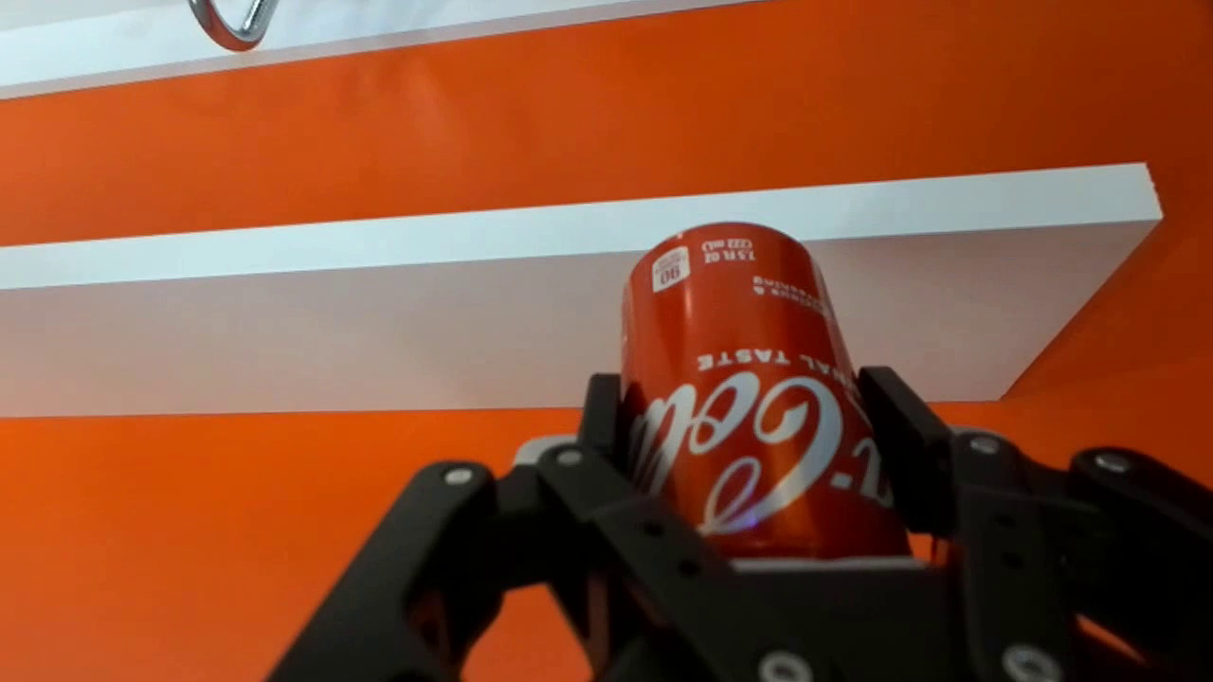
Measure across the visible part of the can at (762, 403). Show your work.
True span ≈ 5.1 cm
Opposite edges: (628, 447), (853, 374)
Span in the image = √((853 - 628)² + (447 - 374)²) = 237 px
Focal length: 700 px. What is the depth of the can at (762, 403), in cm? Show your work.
Depth = focal length · true span / span in the image = 700 · 5.1 / 237 = 15.1 cm
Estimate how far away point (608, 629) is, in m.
0.104
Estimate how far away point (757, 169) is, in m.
0.566
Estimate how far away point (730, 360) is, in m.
0.140
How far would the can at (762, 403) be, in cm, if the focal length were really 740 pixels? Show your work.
Depth = focal length · true span / span in the image = 740 · 5.1 / 237 = 15.9 cm
